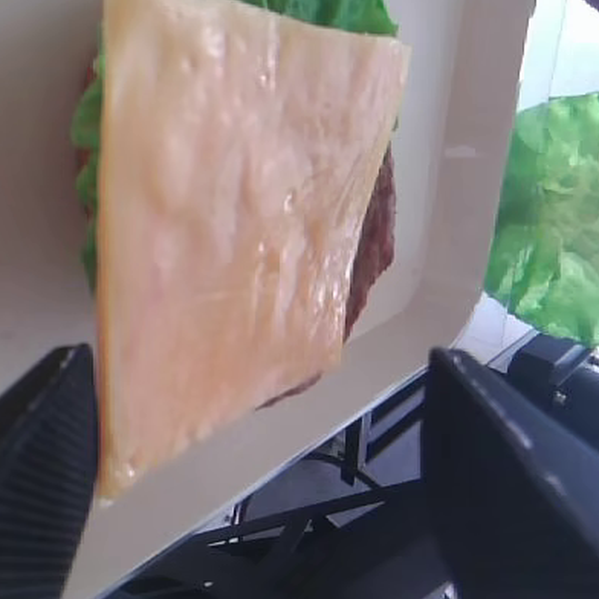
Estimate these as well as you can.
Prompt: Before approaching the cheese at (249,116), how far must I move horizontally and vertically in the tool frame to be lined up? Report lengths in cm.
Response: In the gripper's own frame, pointing the fingers straight at the cheese at (249,116) calls for a shift of 0.2 centimetres left and 3.5 centimetres up.

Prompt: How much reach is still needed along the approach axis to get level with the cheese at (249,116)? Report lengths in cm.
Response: Ignoring sideways offset, the cheese is ahead of the fingertips along the approach axis by 3.1 centimetres.

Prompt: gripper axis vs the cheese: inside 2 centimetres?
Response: no

